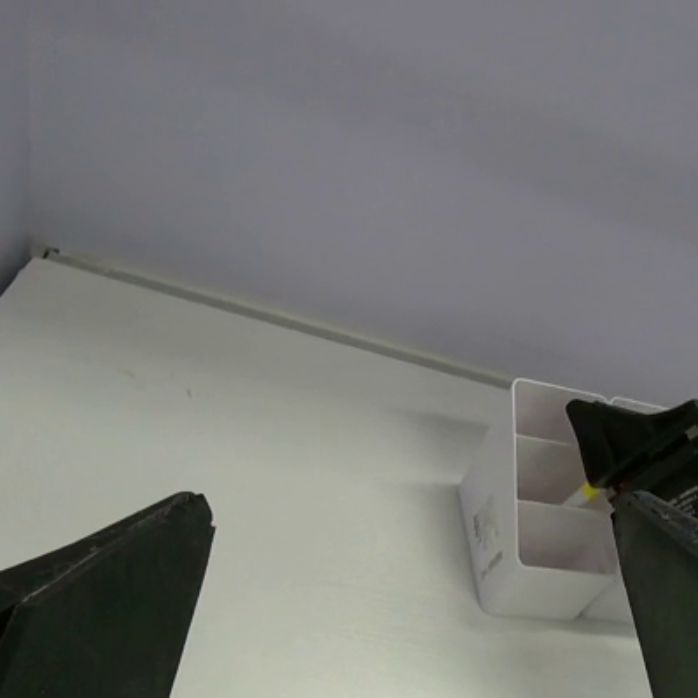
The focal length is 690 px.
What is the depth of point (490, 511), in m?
0.57
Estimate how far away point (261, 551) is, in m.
0.52
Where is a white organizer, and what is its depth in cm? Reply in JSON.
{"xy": [515, 476], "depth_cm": 54.1}
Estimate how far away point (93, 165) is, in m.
0.65
